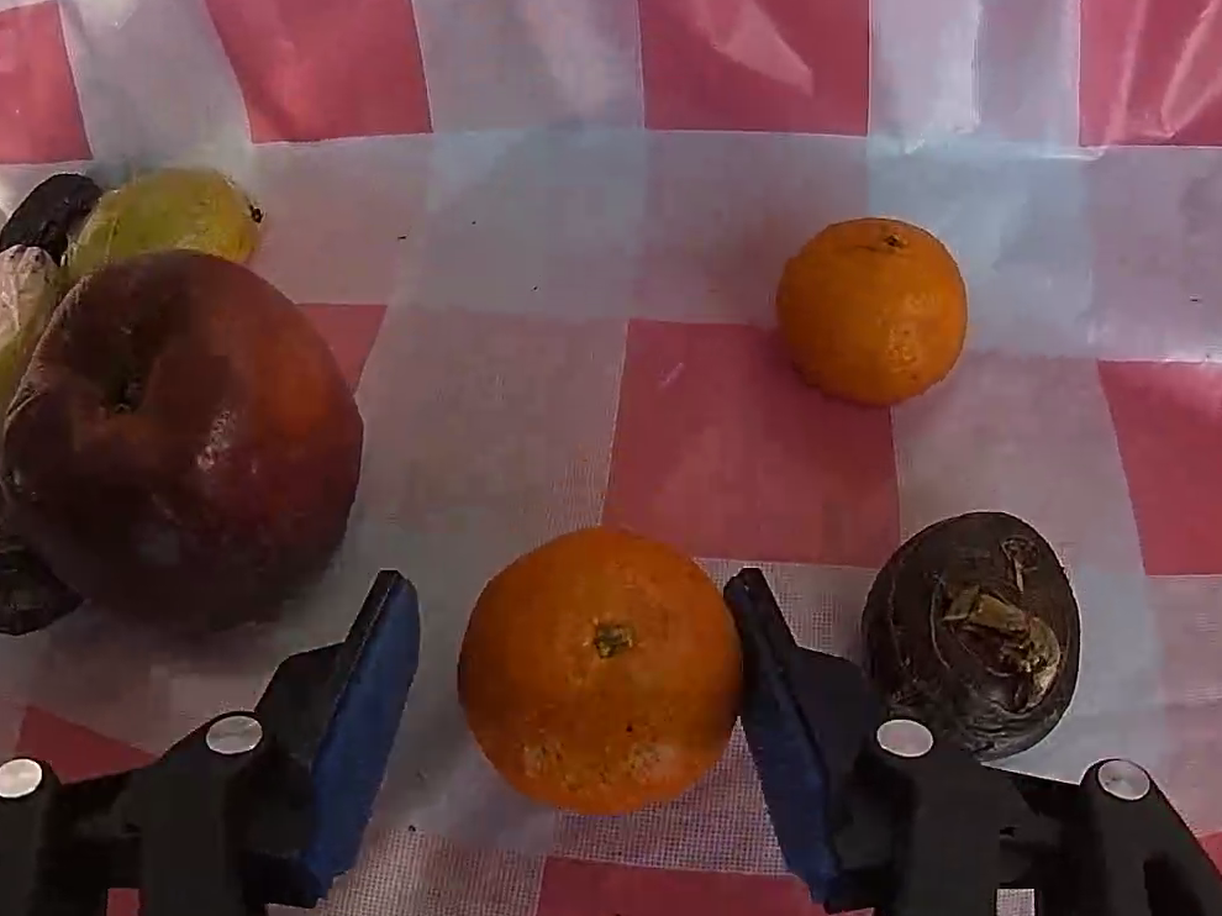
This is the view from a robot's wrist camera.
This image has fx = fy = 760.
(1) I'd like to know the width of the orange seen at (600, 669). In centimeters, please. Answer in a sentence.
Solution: In reality, the orange seen at (600, 669) is 3.9 centimeters wide.
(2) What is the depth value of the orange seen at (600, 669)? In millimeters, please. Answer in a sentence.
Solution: Measured from the camera, the orange seen at (600, 669) is 93 millimeters away.
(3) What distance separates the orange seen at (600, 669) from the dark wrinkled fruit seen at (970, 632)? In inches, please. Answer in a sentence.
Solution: The real-world distance between the orange seen at (600, 669) and the dark wrinkled fruit seen at (970, 632) is approximately 2.2 inches.
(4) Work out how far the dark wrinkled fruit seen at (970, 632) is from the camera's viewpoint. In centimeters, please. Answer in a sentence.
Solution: The estimated depth of the dark wrinkled fruit seen at (970, 632) from the camera is 9.9 centimeters.
